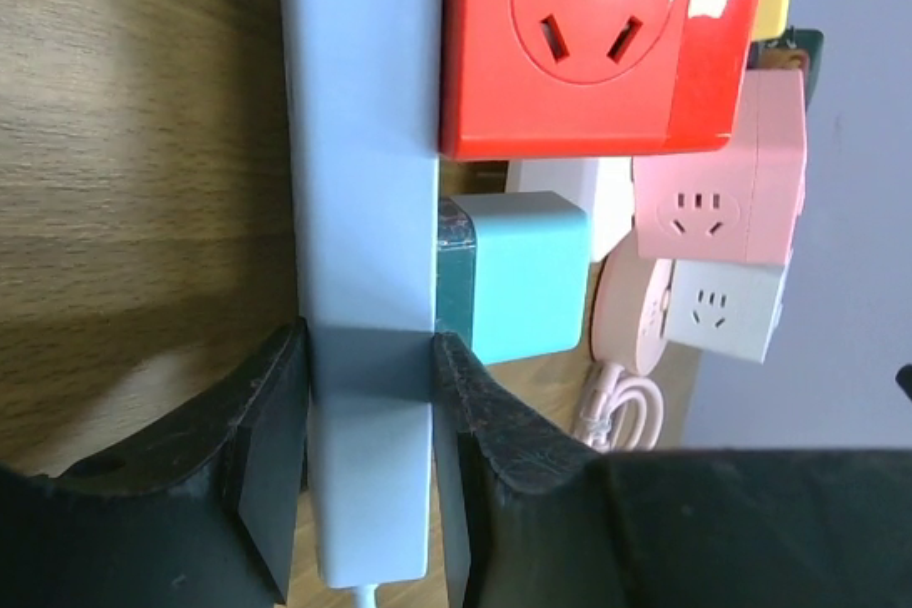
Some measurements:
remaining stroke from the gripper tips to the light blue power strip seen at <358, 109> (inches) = 0.6
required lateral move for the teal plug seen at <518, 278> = right
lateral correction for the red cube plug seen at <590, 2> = right
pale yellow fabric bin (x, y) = Not visible
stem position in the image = Not found
